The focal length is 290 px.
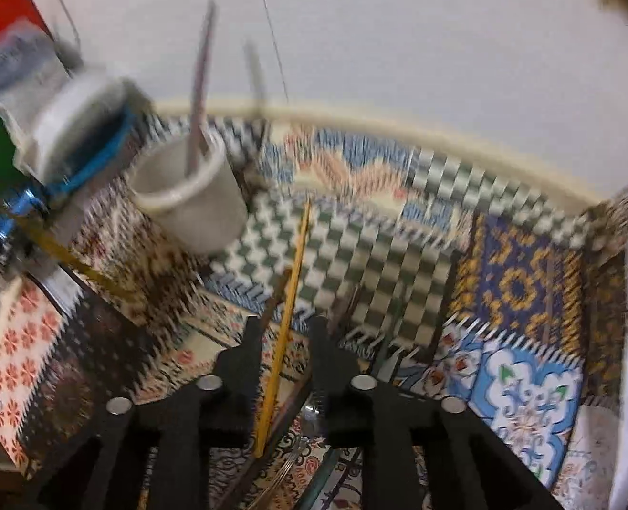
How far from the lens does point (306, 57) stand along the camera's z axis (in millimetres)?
250

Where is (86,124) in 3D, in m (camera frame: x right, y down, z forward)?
(-0.300, -0.179, 0.279)

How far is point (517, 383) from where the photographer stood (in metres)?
0.187

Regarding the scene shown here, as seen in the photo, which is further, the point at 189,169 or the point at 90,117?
the point at 90,117

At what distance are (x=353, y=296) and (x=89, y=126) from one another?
0.407 m

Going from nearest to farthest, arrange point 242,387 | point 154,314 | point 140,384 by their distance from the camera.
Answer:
1. point 242,387
2. point 140,384
3. point 154,314

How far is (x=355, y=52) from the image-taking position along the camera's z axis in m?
0.229

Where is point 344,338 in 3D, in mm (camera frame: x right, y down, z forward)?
(25, 66, 226)

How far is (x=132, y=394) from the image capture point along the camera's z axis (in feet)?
0.691

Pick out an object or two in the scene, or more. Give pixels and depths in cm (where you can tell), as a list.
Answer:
- white cup (190, 197): 19.9 cm
- yellow chopstick (285, 326)
- fork (286, 468): 17.9 cm
- dark green-handled utensil (319, 483): 17.1 cm
- darker stick (273, 302): 24.6 cm

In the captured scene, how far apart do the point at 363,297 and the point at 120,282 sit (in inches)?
9.94

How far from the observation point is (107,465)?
0.127 ft

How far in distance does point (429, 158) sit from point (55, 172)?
47.5 cm

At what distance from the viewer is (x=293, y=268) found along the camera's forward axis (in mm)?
250

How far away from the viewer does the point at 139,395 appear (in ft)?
0.689

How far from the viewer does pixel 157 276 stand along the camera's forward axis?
268 millimetres

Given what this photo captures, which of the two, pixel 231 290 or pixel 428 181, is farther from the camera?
pixel 428 181

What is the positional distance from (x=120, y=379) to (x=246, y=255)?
0.577ft
